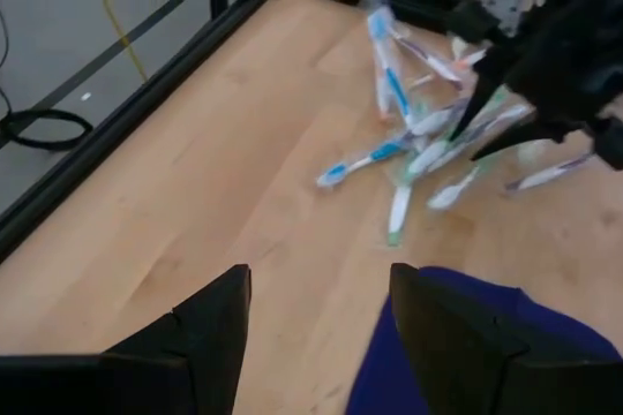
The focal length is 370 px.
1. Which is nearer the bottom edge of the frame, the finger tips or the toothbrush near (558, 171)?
The finger tips
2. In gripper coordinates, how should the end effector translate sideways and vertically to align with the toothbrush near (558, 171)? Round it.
0.27 metres right, then 0.03 metres down
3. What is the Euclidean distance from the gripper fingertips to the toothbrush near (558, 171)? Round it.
About 0.38 metres
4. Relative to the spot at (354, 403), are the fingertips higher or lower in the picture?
Higher
